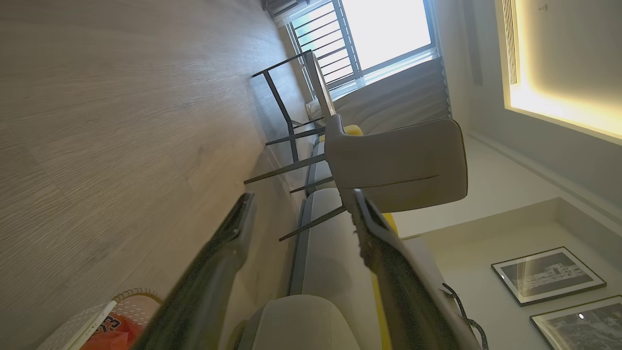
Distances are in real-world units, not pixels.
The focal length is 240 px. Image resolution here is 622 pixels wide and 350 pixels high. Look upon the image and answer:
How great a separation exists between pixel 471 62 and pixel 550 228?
88.95 inches

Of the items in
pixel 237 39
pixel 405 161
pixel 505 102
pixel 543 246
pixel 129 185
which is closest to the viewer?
pixel 129 185

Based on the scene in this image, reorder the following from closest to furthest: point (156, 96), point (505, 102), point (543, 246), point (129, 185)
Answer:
point (129, 185) < point (156, 96) < point (543, 246) < point (505, 102)

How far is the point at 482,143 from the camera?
3.410m

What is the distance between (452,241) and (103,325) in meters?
2.808

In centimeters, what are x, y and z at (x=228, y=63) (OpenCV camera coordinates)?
(-47.8, -60.5, 138.4)

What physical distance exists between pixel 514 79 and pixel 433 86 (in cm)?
106.0

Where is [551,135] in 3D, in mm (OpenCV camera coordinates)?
(2581, -328, 2416)

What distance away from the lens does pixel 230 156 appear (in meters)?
1.082

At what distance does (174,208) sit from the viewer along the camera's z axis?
0.691 meters

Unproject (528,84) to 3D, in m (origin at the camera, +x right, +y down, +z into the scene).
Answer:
(2.349, -0.879, 2.444)

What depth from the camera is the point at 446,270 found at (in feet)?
7.607

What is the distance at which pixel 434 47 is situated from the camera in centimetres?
339.6

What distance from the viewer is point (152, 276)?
55.6 cm

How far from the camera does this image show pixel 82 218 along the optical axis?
1.501 ft

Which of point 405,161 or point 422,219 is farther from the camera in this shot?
point 422,219

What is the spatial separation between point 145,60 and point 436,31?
365.8cm

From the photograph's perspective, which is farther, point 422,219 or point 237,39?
point 422,219

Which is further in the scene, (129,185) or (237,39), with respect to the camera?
(237,39)

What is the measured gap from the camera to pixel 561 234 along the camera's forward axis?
219.9 centimetres

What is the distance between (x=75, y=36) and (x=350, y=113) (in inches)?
123.71

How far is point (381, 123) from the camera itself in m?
3.548

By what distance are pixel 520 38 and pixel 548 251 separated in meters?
2.122
